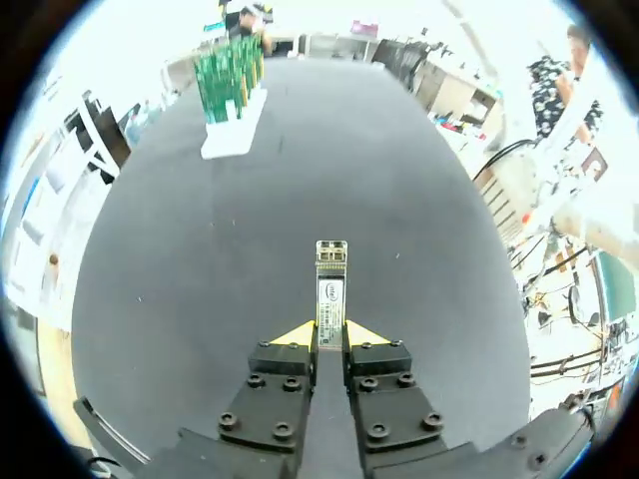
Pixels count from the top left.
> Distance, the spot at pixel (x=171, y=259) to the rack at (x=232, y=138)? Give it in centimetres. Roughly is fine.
21 cm
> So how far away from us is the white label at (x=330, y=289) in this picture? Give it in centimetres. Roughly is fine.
Roughly 11 cm.
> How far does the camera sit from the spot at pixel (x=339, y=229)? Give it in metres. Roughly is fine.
It's 0.22 m away.
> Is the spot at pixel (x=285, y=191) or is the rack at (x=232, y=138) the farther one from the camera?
It would be the rack at (x=232, y=138).
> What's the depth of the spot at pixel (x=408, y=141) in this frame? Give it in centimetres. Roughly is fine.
I'd say 33 cm.
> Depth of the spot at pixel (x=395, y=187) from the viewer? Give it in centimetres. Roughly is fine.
26 cm or so.
